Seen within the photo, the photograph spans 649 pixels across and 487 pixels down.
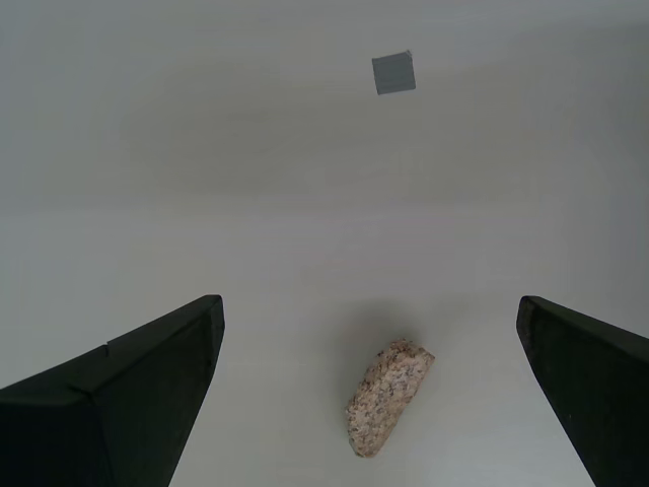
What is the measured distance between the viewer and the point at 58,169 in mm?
257

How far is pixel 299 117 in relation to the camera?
0.794 ft

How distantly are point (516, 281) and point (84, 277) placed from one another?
0.851 feet

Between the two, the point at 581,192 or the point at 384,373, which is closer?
the point at 384,373

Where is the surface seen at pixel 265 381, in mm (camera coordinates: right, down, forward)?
(-39, 78, 233)

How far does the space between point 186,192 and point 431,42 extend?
17.3 cm

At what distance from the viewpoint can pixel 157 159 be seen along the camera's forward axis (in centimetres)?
25.0

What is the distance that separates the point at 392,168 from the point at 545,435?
6.64 inches

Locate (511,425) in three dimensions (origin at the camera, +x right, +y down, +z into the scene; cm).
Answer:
(9.8, 9.7, 21.7)

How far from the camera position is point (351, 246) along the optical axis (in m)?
0.23

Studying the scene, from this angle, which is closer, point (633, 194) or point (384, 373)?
point (384, 373)

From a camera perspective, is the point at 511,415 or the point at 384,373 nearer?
the point at 384,373

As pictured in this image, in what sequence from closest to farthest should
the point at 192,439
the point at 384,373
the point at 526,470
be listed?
the point at 384,373, the point at 526,470, the point at 192,439

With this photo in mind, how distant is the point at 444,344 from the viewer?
0.734 ft

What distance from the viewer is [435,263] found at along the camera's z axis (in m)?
0.23

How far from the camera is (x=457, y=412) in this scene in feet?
0.72

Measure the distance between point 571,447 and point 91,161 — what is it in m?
0.33

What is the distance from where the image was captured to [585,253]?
0.22m

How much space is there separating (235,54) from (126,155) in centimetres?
9.4

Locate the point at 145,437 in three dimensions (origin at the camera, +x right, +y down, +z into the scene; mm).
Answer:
(-33, 34, 71)

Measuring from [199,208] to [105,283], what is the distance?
0.248ft

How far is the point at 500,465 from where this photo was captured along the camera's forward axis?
0.709 ft

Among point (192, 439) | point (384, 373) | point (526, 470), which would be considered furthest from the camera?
point (192, 439)
